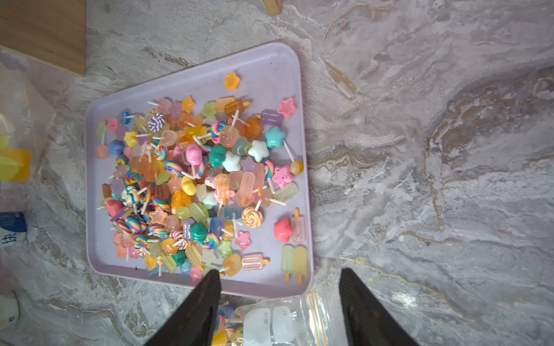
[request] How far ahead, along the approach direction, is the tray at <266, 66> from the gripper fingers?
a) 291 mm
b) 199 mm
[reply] b
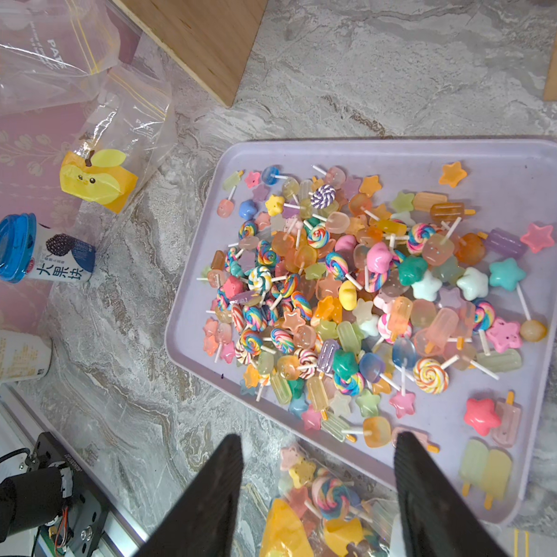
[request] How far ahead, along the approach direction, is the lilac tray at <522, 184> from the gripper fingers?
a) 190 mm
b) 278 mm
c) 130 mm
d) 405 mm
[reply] a
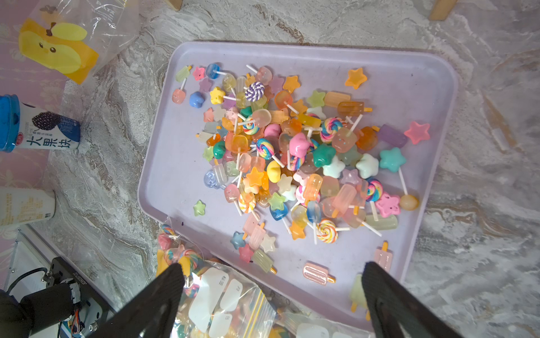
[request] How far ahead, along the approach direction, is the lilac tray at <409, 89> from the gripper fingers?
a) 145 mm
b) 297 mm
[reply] a
